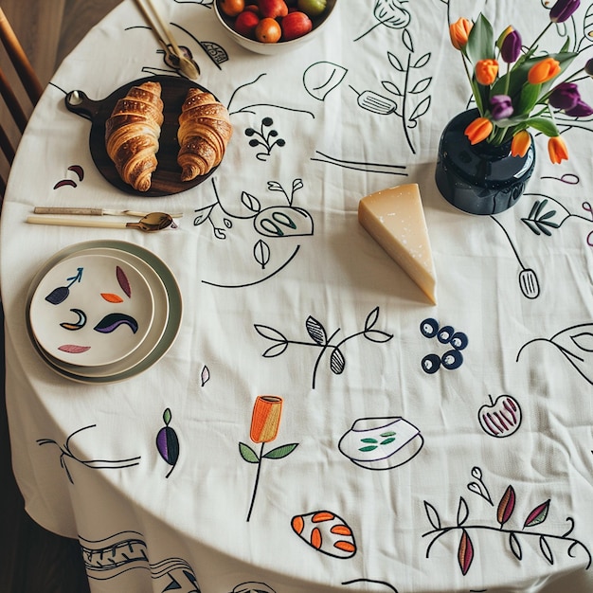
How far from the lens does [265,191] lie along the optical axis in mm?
1206

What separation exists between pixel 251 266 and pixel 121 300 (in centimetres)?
22

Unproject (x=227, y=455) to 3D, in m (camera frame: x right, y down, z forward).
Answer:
(-0.10, 0.24, 0.99)

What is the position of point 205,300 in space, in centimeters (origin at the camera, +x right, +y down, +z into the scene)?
(-15, 1, 111)

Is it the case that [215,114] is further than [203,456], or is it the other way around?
[215,114]

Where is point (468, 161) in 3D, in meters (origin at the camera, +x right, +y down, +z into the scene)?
(0.29, -0.23, 1.11)

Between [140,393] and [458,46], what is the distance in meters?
0.74

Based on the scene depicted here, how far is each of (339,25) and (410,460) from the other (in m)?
0.91

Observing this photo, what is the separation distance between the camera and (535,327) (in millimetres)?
1085

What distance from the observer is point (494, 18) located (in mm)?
1380

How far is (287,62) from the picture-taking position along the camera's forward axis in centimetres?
135

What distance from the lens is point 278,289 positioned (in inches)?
44.0

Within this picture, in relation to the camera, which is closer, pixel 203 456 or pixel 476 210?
pixel 203 456

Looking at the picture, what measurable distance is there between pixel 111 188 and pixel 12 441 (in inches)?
20.3

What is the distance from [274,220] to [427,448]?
472 millimetres

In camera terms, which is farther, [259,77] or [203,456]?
[259,77]

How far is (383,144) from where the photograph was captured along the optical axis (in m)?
1.25

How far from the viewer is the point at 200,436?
1.00m

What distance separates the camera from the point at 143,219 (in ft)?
3.84

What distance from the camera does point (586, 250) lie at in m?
1.15

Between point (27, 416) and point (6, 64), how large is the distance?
1868 mm
